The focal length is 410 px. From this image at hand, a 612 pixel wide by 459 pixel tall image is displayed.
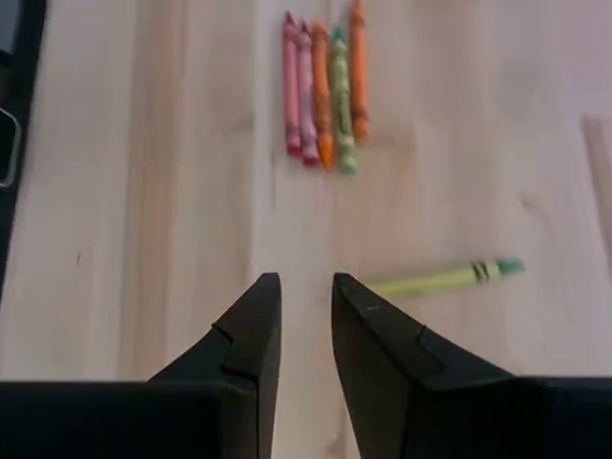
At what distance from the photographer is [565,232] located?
0.217 m

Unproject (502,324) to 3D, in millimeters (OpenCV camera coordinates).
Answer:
(95, 46, 207)

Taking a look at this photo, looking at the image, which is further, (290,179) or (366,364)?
(290,179)

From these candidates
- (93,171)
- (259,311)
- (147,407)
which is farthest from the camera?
(93,171)

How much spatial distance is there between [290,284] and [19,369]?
0.488 feet

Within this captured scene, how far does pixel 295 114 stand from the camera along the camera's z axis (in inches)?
9.00

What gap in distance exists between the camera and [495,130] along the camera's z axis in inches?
9.07

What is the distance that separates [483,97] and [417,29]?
0.056 m

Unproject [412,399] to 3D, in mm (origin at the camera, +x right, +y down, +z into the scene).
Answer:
(16, 26, 64)

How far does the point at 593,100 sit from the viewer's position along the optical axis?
0.766 ft

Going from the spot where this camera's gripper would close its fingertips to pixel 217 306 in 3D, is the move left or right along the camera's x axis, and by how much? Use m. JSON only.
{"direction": "left", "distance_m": 0.048}

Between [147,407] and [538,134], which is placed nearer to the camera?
[147,407]

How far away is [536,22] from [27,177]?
309mm

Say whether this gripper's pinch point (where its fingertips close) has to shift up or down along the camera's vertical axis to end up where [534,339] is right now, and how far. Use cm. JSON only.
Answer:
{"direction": "down", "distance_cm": 3.5}

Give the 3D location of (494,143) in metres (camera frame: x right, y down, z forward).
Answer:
(0.100, -0.046, 0.229)

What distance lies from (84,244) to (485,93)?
0.779ft

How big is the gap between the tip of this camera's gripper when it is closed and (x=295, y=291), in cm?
10.4

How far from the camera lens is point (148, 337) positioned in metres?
0.208

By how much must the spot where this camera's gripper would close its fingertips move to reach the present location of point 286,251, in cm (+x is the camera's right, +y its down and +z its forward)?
(-1.3, -0.6, 10.7)

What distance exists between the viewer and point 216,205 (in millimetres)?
223

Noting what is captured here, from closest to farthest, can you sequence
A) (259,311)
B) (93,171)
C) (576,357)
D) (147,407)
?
(147,407) < (259,311) < (576,357) < (93,171)

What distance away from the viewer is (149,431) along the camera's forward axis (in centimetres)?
3.3

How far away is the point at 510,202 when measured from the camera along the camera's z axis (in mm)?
221

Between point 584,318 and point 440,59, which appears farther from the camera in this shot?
point 440,59

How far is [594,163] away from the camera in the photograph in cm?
22.5

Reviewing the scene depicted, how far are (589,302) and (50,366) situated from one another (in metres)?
0.272

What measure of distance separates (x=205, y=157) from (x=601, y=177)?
209 mm
